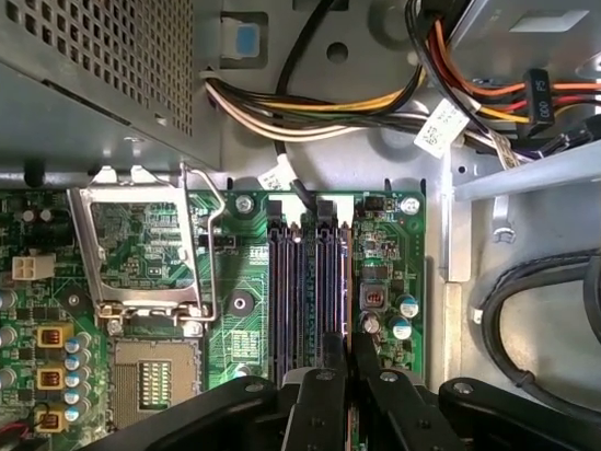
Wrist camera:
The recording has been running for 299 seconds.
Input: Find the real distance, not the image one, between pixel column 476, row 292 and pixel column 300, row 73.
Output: 0.130 meters
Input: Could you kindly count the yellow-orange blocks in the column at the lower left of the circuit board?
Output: There are three yellow-orange blocks in that column.
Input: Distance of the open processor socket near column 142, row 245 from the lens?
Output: 0.193 meters
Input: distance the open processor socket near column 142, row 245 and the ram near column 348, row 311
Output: 0.095 meters
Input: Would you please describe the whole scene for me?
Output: The photo looks into an open metal computer case with a green circuit board inside. A processor socket with a raised metal frame sits to the left of a row of long, narrow slots, and bundles of coloured cables run across the top. A black gripper reaches in from the bottom edge.
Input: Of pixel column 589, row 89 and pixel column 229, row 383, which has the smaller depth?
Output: Pixel column 229, row 383
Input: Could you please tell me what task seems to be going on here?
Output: Working on a computer's memory modules.
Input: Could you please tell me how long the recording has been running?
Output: The recording has been running for 299 seconds.
